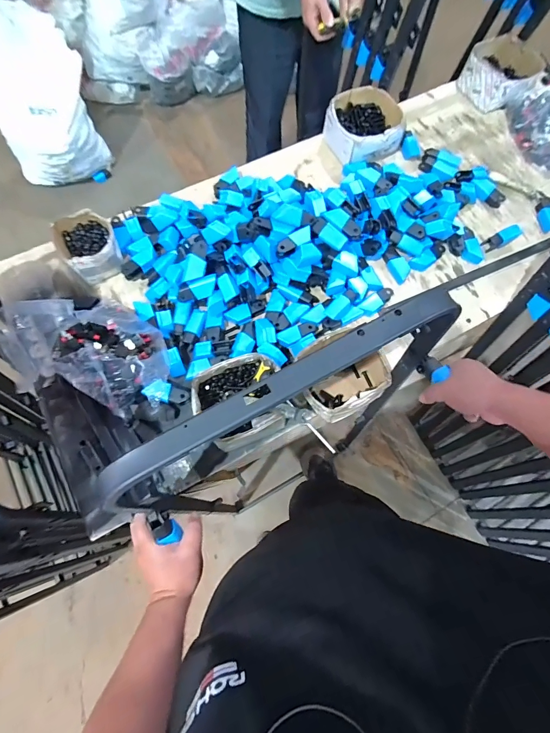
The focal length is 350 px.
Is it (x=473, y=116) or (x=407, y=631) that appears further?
(x=473, y=116)

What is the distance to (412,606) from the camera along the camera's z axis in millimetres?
254

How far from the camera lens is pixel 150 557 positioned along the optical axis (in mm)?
504

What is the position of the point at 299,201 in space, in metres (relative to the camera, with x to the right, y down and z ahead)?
(0.053, -0.357, 0.766)

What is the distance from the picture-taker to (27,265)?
2.509 ft

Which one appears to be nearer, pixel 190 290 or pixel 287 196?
pixel 190 290

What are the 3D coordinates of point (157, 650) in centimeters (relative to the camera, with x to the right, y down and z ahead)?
(-14.0, 34.0, 42.5)

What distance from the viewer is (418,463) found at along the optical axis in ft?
4.500

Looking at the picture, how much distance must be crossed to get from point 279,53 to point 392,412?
4.535 feet

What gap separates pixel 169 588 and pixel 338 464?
98.1 centimetres

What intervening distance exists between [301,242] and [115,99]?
214.2 centimetres

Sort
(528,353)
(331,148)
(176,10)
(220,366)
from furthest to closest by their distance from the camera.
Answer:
(176,10), (331,148), (528,353), (220,366)

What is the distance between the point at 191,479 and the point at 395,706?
19.50 inches

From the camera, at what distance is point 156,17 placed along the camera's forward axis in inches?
73.86

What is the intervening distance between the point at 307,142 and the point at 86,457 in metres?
0.905

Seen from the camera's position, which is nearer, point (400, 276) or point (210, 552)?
point (400, 276)

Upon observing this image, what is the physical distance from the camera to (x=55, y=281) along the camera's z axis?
75.9 centimetres

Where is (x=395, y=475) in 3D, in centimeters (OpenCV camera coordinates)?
(46.5, 41.7, 136.4)

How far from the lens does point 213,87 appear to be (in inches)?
81.16

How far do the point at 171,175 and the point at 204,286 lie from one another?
5.157ft

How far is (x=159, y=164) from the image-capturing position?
1901 mm

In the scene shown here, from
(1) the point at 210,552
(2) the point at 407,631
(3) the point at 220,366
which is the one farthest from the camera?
(1) the point at 210,552

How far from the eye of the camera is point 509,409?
438mm
